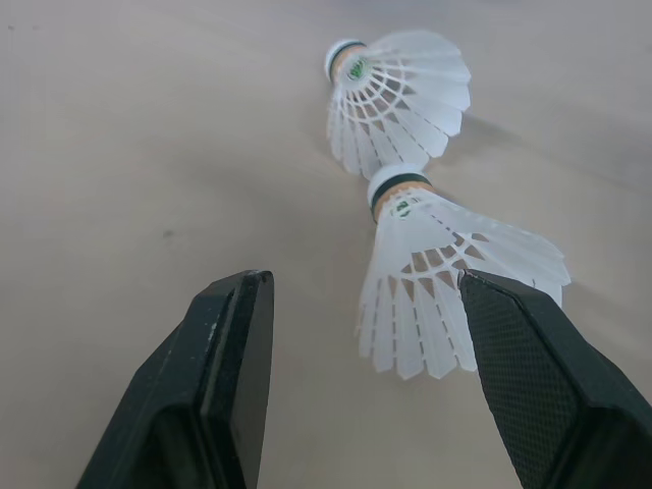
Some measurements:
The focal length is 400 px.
Point 275,142 sits 20.2 cm from the camera.
Point 399,100 is more remote from the camera than point 249,309 by 12.5 cm.
Measured in 3D, the distance from point 275,142 to point 165,236 is 7.4 cm.
Of the two, point 500,331 and point 415,156, the farther is point 415,156.
A string stretched from point 281,142 to point 399,100 would measure 6.3 cm.
Along the camera's viewing axis, point 165,236 is 16.2 cm out.
Point 281,142 lies at roughly 20.3 cm from the camera.
distance from point 500,331 to point 249,309 is roughly 4.9 cm
